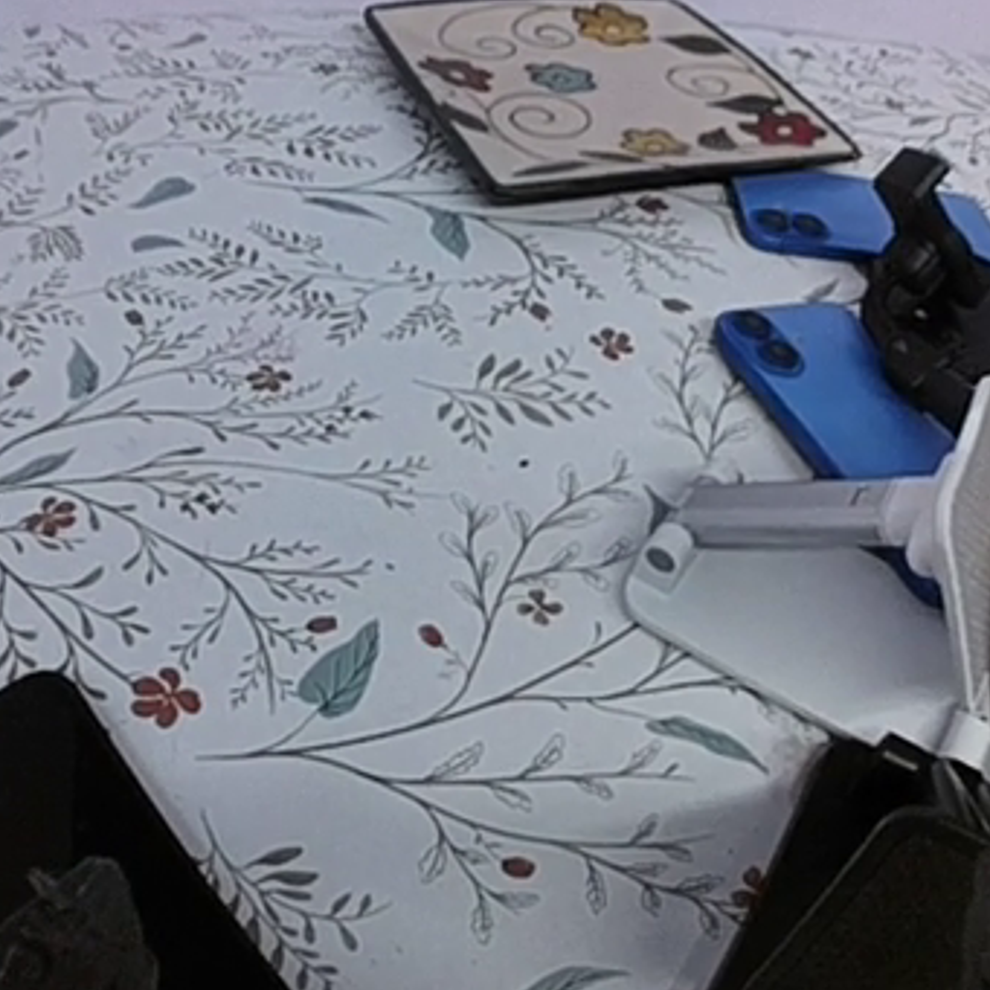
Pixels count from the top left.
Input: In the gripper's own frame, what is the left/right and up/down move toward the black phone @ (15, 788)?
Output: Left 13.4 cm and down 8.4 cm
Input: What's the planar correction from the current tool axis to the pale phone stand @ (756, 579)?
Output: Right 6.2 cm and down 8.2 cm
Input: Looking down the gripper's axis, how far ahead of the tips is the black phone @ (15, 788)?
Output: 8.9 cm
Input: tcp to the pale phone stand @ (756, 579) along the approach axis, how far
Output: 18.5 cm
